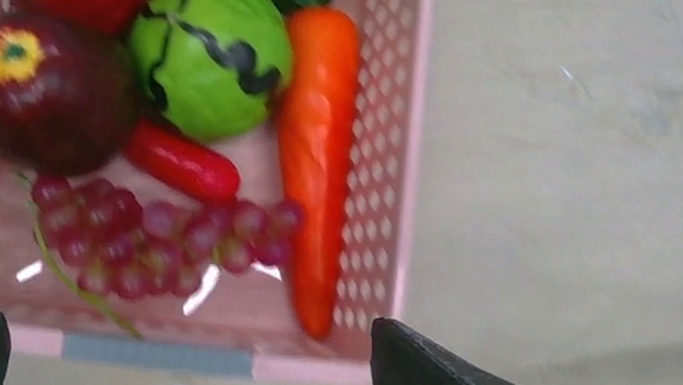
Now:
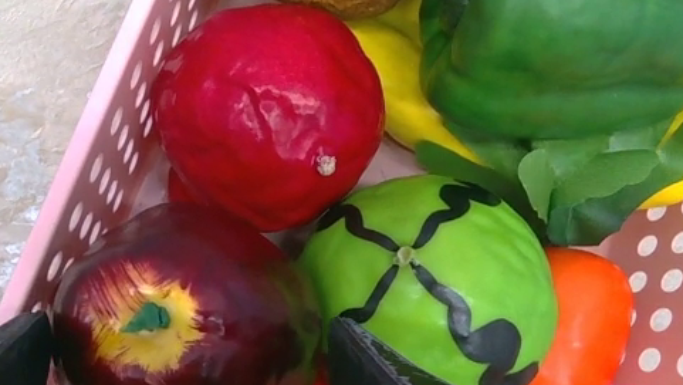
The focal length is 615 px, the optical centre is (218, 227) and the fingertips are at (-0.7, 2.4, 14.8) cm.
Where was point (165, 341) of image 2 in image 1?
[25, 63]
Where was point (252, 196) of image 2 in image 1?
[84, 5]
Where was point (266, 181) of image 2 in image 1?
out of view
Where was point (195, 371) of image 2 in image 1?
[46, 80]
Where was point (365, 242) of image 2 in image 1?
[153, 18]
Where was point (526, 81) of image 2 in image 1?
out of view
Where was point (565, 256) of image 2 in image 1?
[305, 14]
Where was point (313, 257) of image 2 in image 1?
[130, 41]
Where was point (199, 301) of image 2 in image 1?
[40, 39]
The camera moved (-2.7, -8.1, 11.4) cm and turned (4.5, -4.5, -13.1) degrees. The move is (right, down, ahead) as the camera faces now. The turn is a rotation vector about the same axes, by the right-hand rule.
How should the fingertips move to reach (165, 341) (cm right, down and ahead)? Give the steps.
In image 1: (25, 63)
Lens distortion: small
Without the rotation = (25, 63) rotated by (-4.5, 4.5, 13.1) degrees = (115, 84)
Shift in y = 84 - 341 = -257 px
Pixels from centre = 84 - 227 = -143 px
Depth = (focal length * move down - pixels from centre * move ahead) / shift = (615 * (-8.1) - (-143) * 11.4) / (-257) = (-4981.5 - (-1630.2)) / (-257) = -3351.3 / (-257) = 13.0 cm
Right of the camera = (x - centre x) * depth / focal length = (165 - 218) * 13.0 / 615 = -1.1 cm
Down from the camera = (y - centre y) * depth / focal length = (341 - 227) * 13.0 / 615 = 2.4 cm
Offset = (right, down, depth) - fingertips = (-1.1, 2.4, 13.0) - (-0.7, 2.4, 14.8) = (-0.4, 0.0, -1.8) cm
Would the fingertips close on that exact spot? maybe
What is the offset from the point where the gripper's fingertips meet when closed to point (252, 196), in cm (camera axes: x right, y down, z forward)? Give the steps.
In image 1: (84, 5)
Lens distortion: small
Without the rotation = (84, 5) rotated by (-4.5, 4.5, 13.1) degrees = (182, 42)
Shift in y = 42 - 196 = -154 px
Pixels from centre = 42 - 227 = -185 px
Depth = (focal length * move down - pixels from centre * move ahead) / shift = (615 * (-8.1) - (-185) * 11.4) / (-154) = (-4981.5 - (-2109)) / (-154) = -2872.5 / (-154) = 18.7 cm
Right of the camera = (x - centre x) * depth / focal length = (252 - 218) * 18.7 / 615 = 1.0 cm
Down from the camera = (y - centre y) * depth / focal length = (196 - 227) * 18.7 / 615 = -0.9 cm
Offset = (right, down, depth) - fingertips = (1.0, -0.9, 18.7) - (-0.7, 2.4, 14.8) = (1.7, -3.3, 3.9) cm
Would the fingertips close on that exact spot? no
